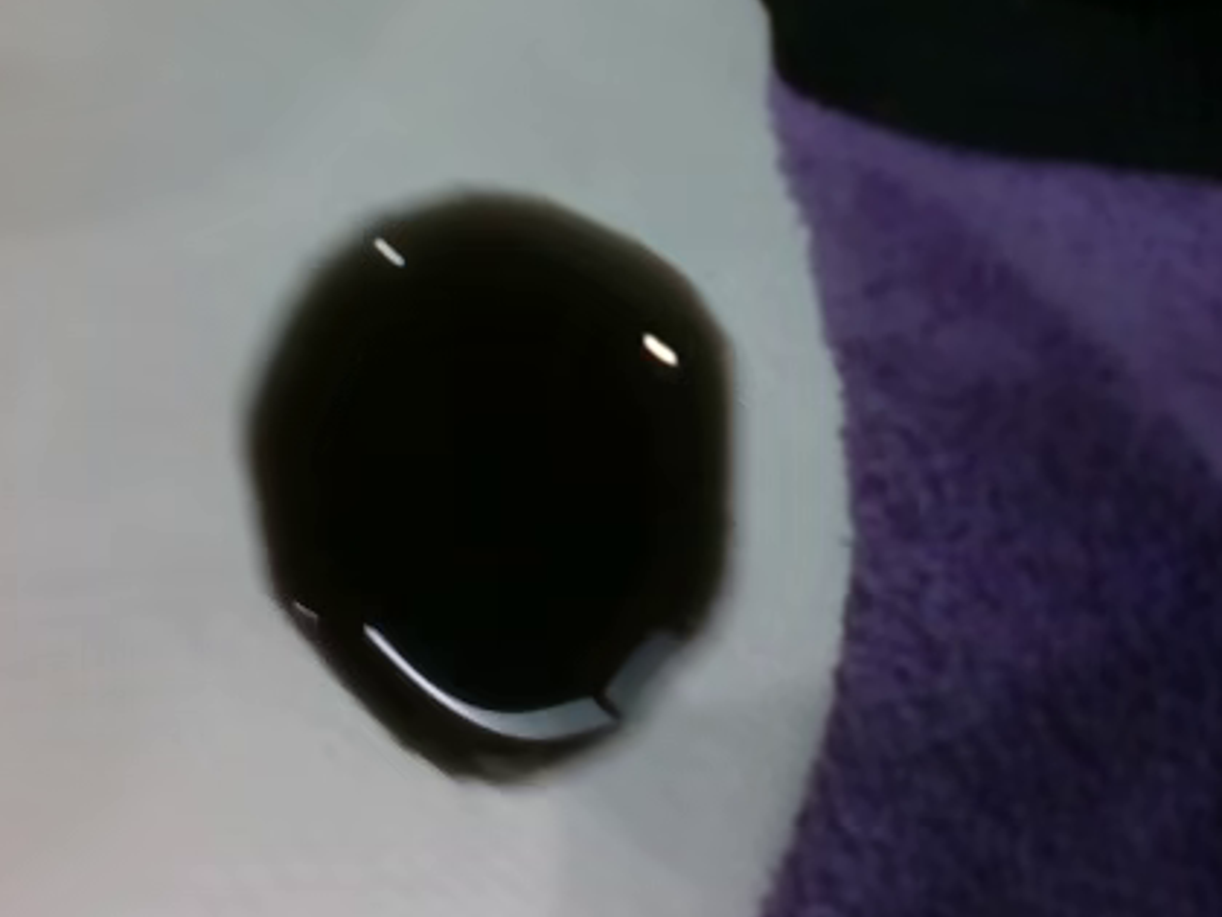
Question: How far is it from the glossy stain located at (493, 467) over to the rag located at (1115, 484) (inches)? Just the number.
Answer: 2.1

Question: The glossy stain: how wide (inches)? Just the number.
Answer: 1.5

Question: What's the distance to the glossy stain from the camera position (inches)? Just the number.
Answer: 5.4

